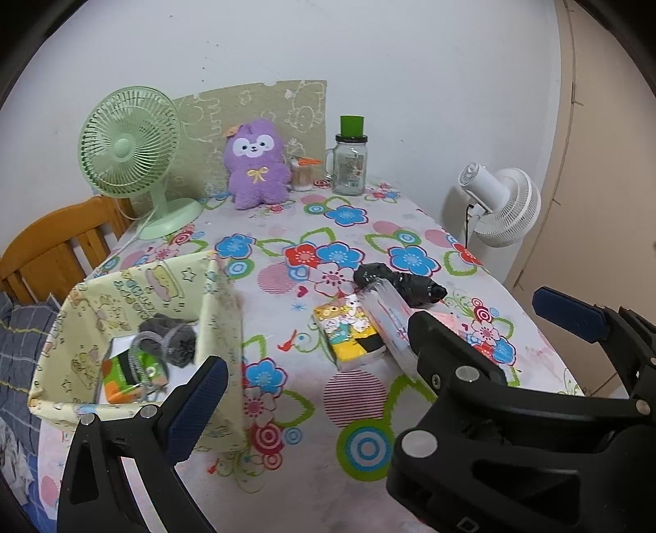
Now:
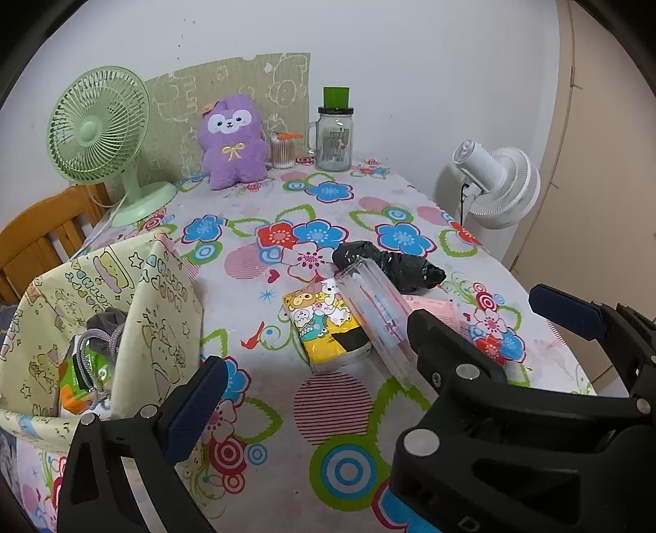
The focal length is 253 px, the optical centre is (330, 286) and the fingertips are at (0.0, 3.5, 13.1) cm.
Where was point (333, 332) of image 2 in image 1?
[355, 337]
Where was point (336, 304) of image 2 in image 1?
[358, 315]
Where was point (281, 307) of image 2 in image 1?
[311, 318]
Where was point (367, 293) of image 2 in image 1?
[383, 306]
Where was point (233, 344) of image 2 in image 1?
[271, 347]
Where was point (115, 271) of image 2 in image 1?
[166, 282]
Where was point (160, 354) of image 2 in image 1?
[223, 351]
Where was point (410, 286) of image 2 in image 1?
[417, 301]
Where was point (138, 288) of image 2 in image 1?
[205, 298]
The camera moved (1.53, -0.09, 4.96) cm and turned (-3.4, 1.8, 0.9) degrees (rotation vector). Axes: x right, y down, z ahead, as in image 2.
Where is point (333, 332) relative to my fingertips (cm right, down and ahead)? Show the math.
In image 1: (355, 337)
Lens distortion: too large to triangulate
Depth ≈ 19.0 cm
Right of the camera = (x − centre x) × depth ÷ focal length = (333 − 330) × 19.0 ÷ 253 = 0.2 cm
Down from the camera = (y − centre y) × depth ÷ focal length = (332 − 286) × 19.0 ÷ 253 = 3.5 cm
From the fingertips = (right, down, depth) − fingertips = (0.2, 3.5, 19.0) − (0.0, 3.5, 13.1) = (0.2, 0.0, 5.9) cm
Between the fingers? no
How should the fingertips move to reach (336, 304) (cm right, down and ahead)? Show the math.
In image 1: (358, 315)
Lens distortion: small
Corrected for the turn = (358, 315) rotated by (3.4, -1.8, -0.9) degrees = (350, 299)
Parallax in x = 350 − 336 = 14 px
Pixels from centre = 350 − 330 = 20 px
Depth = (focal length × move right − pixels from centre × move ahead) ÷ parallax = (253 × 1.53 − 20 × 4.96) ÷ 14 = (387.09 − 99.2) ÷ 14 = 287.89 ÷ 14 = 20.6 cm
Right of the camera = (x − centre x) × depth ÷ focal length = (336 − 330) × 20.6 ÷ 253 = 0.5 cm
Down from the camera = (y − centre y) × depth ÷ focal length = (304 − 286) × 20.6 ÷ 253 = 1.5 cm
From the fingertips = (right, down, depth) − fingertips = (0.5, 1.5, 20.6) − (0.0, 3.5, 13.1) = (0.5, -2.0, 7.5) cm
Between the fingers? no
